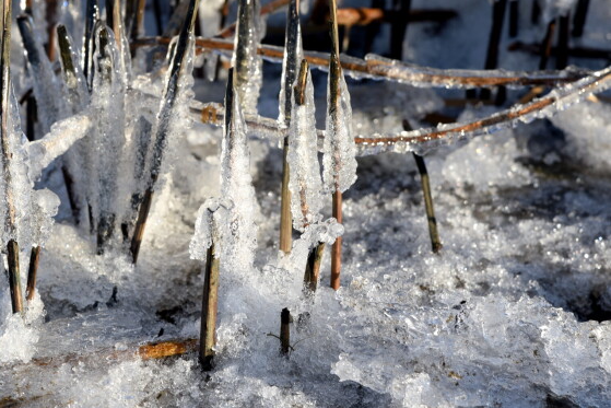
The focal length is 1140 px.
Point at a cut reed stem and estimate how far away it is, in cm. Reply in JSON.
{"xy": [209, 302], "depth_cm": 78.7}
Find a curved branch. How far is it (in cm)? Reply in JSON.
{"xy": [401, 67], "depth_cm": 97.3}
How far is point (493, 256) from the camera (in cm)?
97.2
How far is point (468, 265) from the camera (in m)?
0.952
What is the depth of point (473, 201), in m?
1.080
